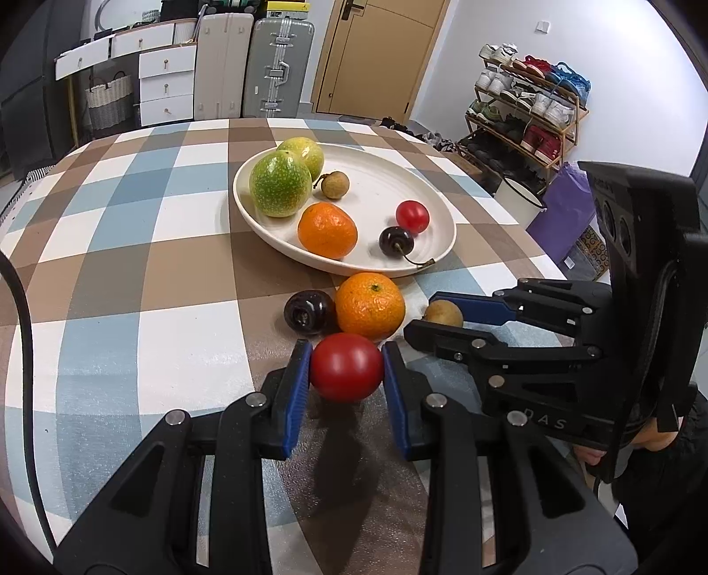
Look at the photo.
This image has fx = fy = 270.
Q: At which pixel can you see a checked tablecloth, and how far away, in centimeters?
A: (133, 274), 14.5 centimeters
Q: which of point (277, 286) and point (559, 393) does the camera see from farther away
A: Point (277, 286).
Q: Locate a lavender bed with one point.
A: I can't find the lavender bed in this picture.
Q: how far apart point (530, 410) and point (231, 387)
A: My estimate is 13.7 centimeters.
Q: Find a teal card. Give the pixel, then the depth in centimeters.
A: This photo doesn't show any teal card.
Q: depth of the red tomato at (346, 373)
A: 10.3 centimeters from the camera.
